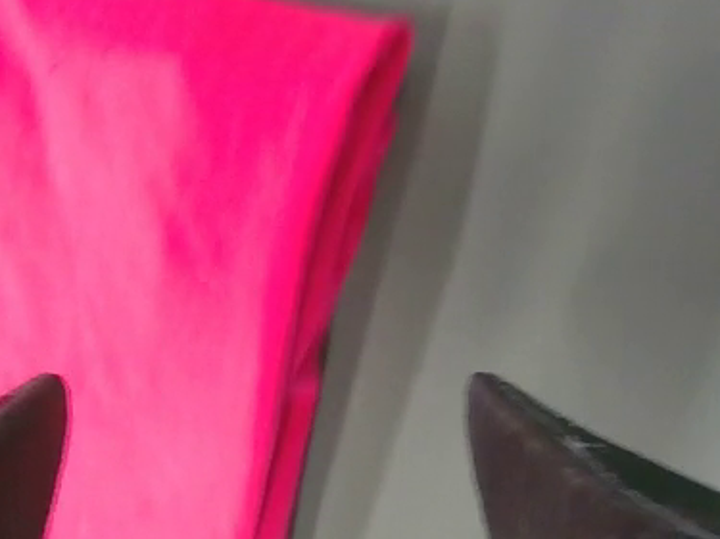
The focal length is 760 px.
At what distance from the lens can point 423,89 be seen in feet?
0.636

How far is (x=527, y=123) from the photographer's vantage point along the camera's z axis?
18.5 cm

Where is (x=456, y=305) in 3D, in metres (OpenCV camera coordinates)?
(0.025, 0.010, 0.200)

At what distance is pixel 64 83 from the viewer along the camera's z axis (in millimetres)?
209

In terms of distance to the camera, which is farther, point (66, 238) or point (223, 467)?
point (66, 238)

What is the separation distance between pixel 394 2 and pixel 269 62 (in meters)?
0.037

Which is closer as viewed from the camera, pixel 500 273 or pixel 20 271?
pixel 500 273

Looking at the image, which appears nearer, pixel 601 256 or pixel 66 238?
pixel 601 256

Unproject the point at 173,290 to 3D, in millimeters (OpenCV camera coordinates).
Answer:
(-50, 6, 199)

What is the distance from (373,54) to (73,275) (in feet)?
0.372

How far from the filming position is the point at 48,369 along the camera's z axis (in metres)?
0.230

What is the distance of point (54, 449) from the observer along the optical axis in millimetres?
134

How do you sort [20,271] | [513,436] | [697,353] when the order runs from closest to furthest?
[513,436], [697,353], [20,271]

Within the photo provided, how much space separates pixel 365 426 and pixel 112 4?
0.454 ft

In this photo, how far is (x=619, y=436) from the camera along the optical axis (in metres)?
0.189

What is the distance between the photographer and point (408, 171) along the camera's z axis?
7.85 inches

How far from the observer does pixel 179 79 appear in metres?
0.191

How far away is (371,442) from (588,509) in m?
0.127

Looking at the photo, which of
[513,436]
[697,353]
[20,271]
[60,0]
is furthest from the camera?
[20,271]

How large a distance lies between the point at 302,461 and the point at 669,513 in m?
0.155

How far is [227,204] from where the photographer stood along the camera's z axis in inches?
7.36

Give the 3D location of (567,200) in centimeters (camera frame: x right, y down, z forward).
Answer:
(4.9, -1.6, 18.4)

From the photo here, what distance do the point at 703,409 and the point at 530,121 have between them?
0.078m
